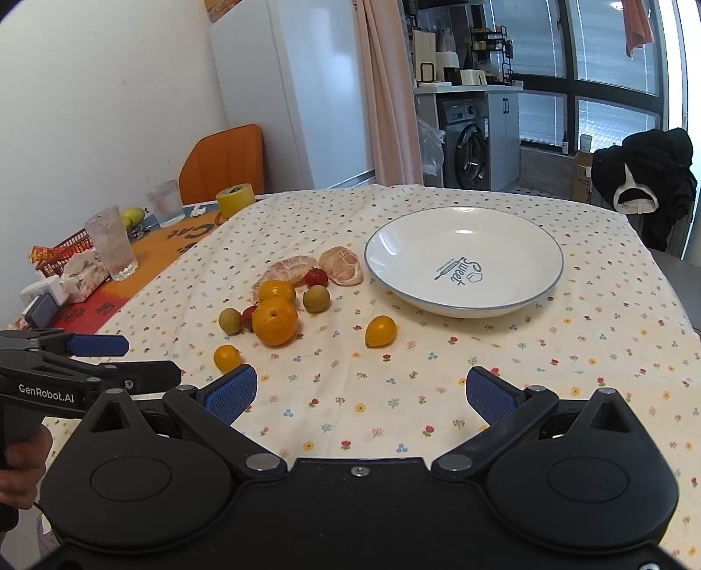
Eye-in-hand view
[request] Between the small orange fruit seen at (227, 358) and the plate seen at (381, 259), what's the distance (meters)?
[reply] About 0.185 m.
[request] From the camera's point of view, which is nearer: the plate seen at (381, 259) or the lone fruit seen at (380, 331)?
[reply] The lone fruit.
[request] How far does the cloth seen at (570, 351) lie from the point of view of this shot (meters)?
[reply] About 0.232 m.
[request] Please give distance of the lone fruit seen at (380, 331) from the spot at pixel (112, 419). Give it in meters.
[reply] About 0.222 m.
